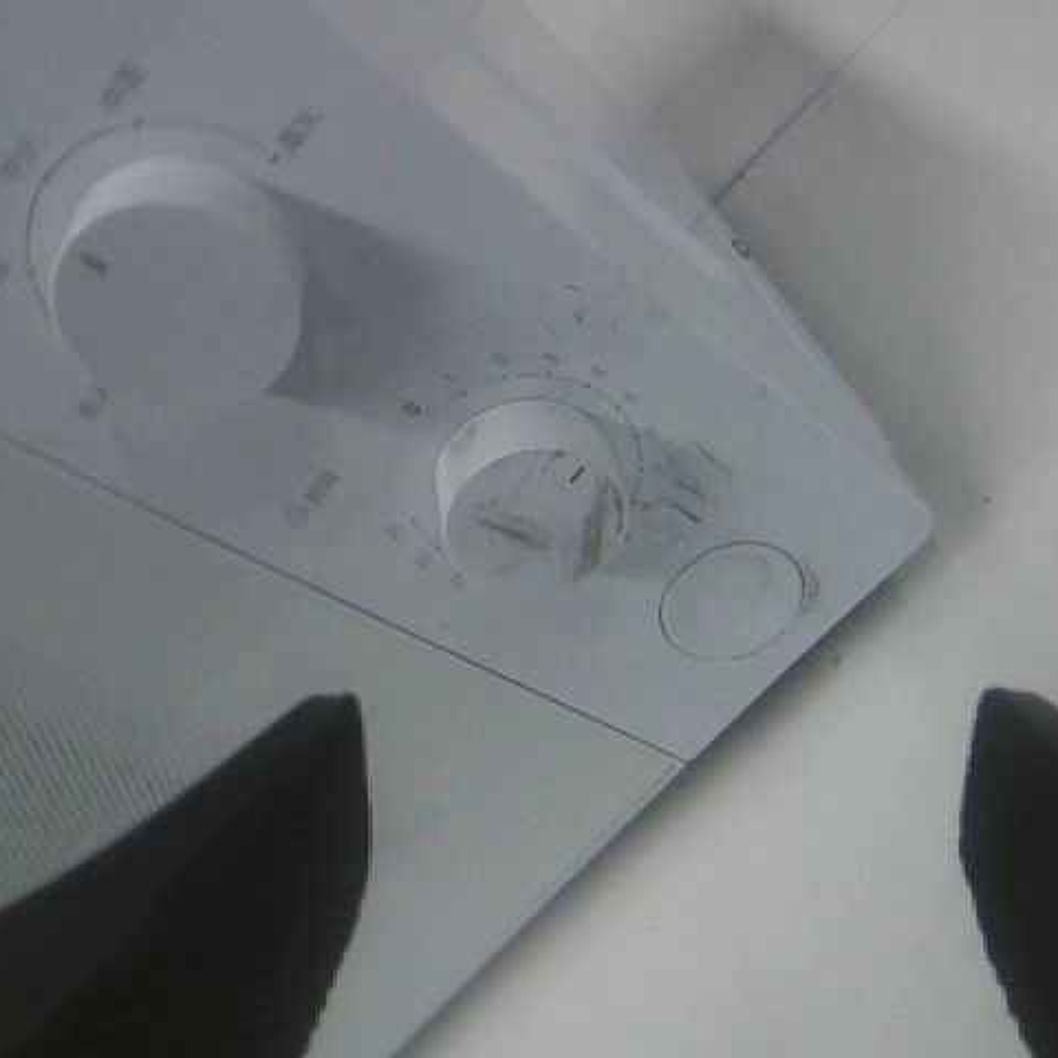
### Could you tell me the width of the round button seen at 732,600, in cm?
3.6 centimetres.

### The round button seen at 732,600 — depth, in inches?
10.3 inches.

